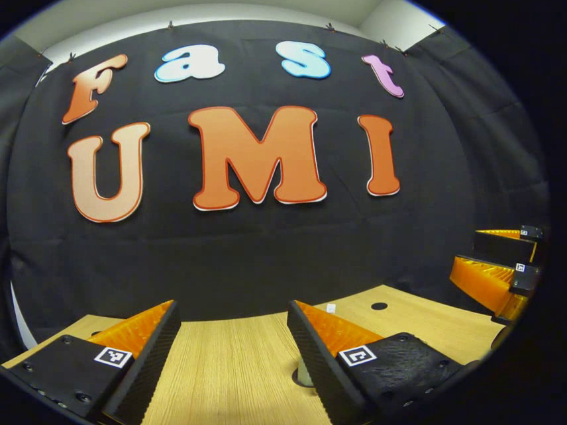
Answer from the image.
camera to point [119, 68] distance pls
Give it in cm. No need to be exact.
The depth is 39 cm.

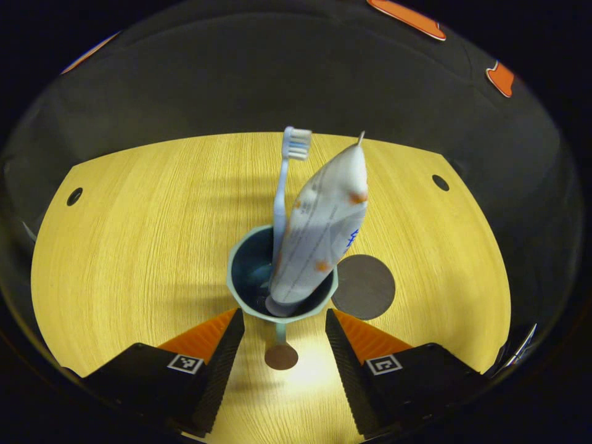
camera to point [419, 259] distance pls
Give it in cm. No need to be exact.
The depth is 30 cm.

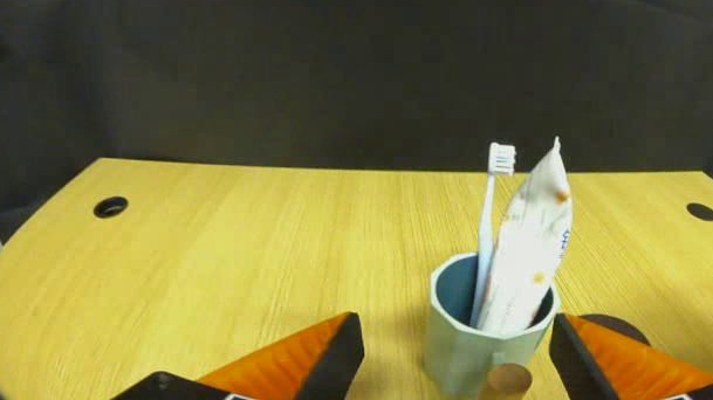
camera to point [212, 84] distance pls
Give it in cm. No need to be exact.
The depth is 49 cm.

